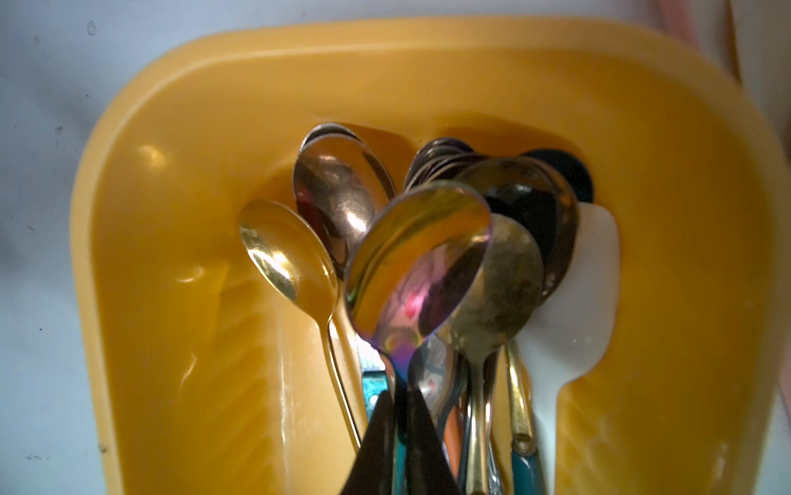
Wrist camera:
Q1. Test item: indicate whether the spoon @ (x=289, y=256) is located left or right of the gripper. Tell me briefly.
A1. Left, judging by the image.

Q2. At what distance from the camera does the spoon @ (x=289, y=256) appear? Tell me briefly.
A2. Looks like 9.5 cm.

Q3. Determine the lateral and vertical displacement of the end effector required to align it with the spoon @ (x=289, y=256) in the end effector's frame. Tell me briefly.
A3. It's 3.6 cm left and 4.2 cm up.

